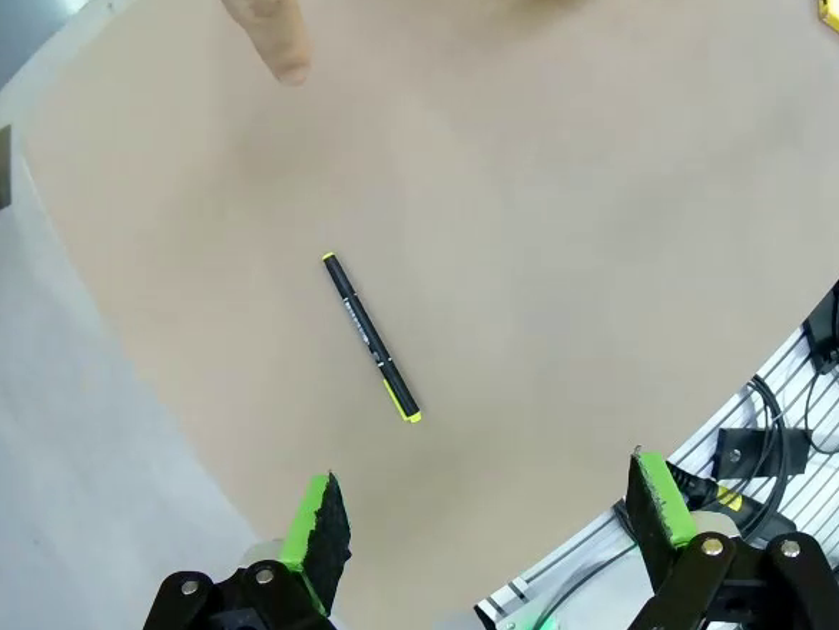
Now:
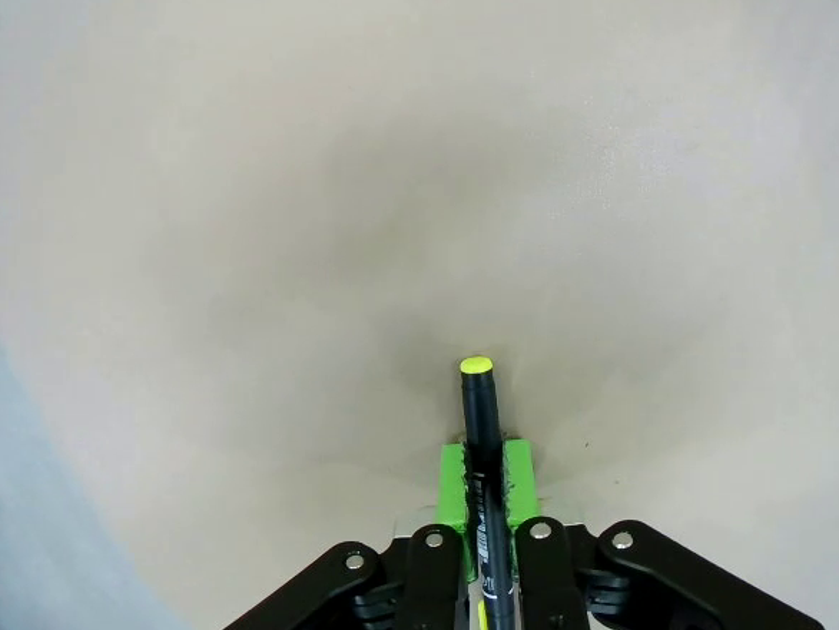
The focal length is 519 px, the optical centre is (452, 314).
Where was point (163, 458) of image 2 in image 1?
[196, 350]
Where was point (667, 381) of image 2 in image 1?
[412, 249]
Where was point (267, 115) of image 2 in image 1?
[237, 181]
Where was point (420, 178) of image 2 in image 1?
[297, 193]
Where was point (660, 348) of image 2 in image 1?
[404, 235]
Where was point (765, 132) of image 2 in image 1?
[427, 141]
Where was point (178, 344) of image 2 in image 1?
[205, 284]
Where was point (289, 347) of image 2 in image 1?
[255, 271]
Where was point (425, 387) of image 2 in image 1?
[313, 273]
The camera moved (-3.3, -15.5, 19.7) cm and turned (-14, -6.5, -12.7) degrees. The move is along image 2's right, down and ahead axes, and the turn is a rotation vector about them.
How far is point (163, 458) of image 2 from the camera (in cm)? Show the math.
Same point in image 1: (196, 350)
Lens distortion: too large to triangulate
Estimated depth ≈ 17.1 cm
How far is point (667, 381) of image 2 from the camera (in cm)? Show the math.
Same point in image 1: (412, 249)
Lens distortion: too large to triangulate
Estimated depth ≈ 14.8 cm
